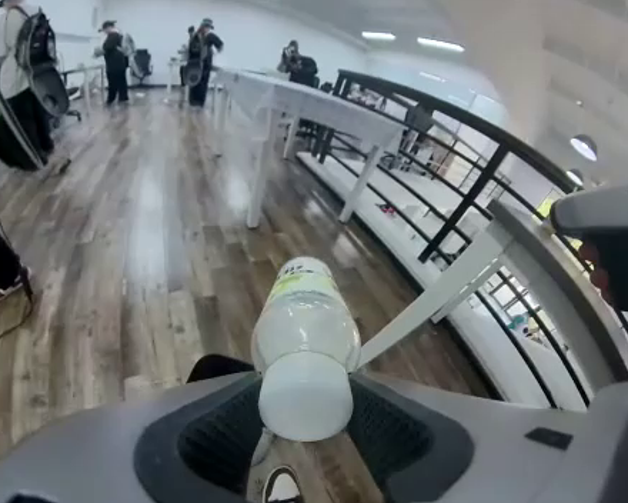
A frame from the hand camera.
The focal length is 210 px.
- distance camera to the point at x=196, y=186 (cm): 136
- the point at x=139, y=380 depth from viewpoint (cm): 51
- camera range to the point at x=230, y=265 (cm): 98
- camera-to-point at x=231, y=169 distance (cm): 169
- distance the point at x=440, y=257 to the point at x=231, y=169 (cm): 179
